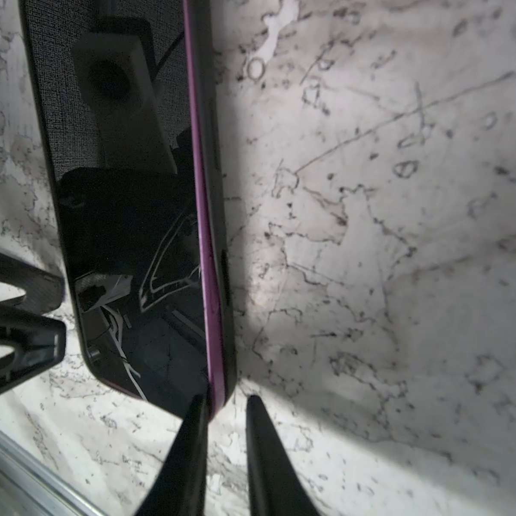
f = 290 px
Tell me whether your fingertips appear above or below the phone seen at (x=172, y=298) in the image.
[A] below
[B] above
[A] below

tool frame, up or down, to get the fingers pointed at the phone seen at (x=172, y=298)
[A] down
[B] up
[B] up

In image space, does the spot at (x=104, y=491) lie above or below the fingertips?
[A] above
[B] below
[B] below

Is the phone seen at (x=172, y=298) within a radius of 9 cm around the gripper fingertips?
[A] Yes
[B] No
[A] Yes

